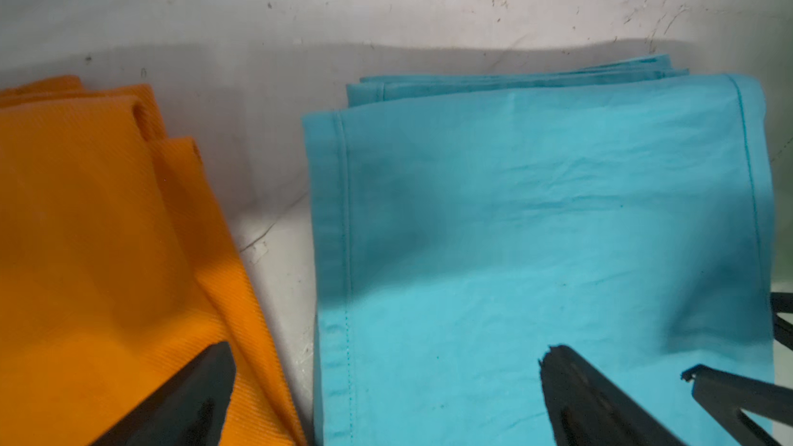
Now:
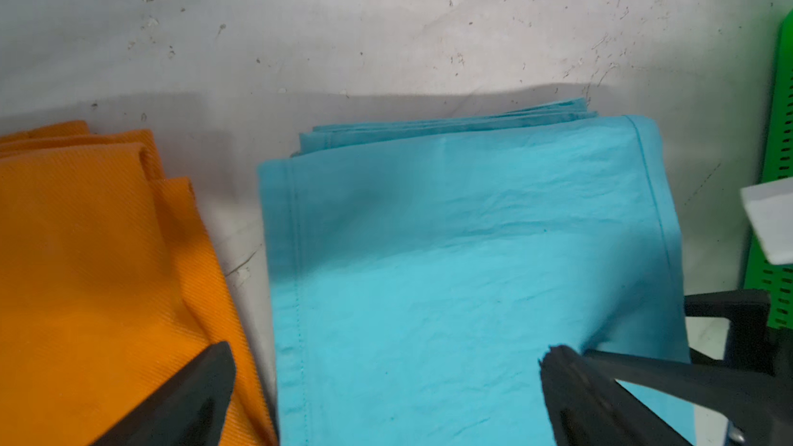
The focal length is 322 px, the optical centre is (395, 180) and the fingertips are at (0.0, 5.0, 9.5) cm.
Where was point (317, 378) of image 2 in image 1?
[363, 359]
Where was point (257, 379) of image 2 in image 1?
[277, 362]
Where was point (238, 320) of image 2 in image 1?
[255, 300]
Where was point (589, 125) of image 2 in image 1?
[681, 84]
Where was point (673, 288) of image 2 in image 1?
[761, 277]
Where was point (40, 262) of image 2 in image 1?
[32, 234]
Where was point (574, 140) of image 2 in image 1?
[662, 102]
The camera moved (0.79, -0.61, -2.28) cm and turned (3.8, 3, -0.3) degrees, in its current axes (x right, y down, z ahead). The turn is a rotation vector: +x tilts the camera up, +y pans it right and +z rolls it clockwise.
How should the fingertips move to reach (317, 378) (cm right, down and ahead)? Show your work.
Same point in image 1: (363, 359)
Lens distortion: small, but non-square pixels can throw off triangulation
Depth ≈ 15.6 cm
Right of the camera ≈ -3.8 cm
Down from the camera ≈ 9.0 cm
From the fingertips = (right, down, depth) - fingertips = (-3.8, 9.0, 15.6) - (0.0, 5.0, 9.5) = (-3.8, 4.0, 6.1) cm
Between the fingers? no
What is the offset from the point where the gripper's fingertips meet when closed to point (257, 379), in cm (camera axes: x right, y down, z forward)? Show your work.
Same point in image 1: (277, 362)
Lens distortion: small, but non-square pixels can throw off triangulation
Depth ≈ 16.2 cm
Right of the camera ≈ -7.0 cm
Down from the camera ≈ 9.4 cm
From the fingertips = (right, down, depth) - fingertips = (-7.0, 9.4, 16.2) - (0.0, 5.0, 9.5) = (-7.0, 4.4, 6.7) cm
Between the fingers? no
